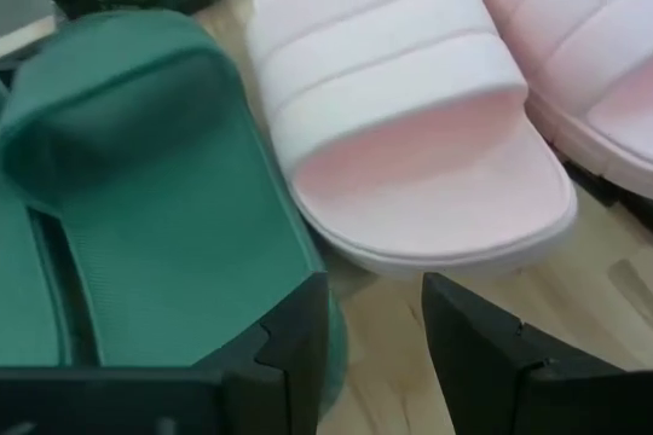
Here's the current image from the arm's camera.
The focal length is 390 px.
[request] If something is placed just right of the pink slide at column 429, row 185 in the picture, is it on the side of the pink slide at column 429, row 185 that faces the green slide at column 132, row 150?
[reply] no
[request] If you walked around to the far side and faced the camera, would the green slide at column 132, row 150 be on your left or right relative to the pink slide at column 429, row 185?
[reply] right
